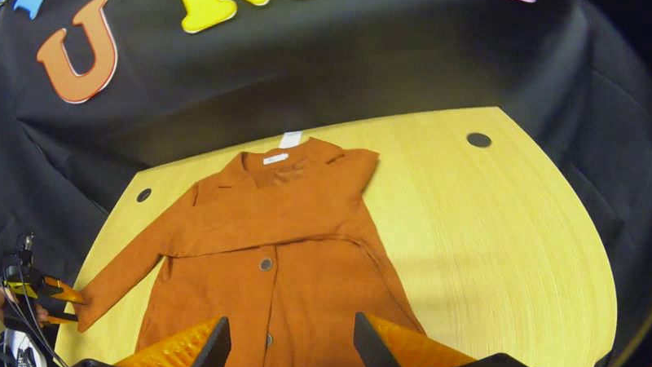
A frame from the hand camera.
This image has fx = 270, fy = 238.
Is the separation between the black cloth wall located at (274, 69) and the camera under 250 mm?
Nope
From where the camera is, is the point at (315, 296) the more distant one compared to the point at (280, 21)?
Nope
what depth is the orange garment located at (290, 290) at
315 mm
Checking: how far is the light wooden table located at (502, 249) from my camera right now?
301 mm
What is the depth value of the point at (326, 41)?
429 mm
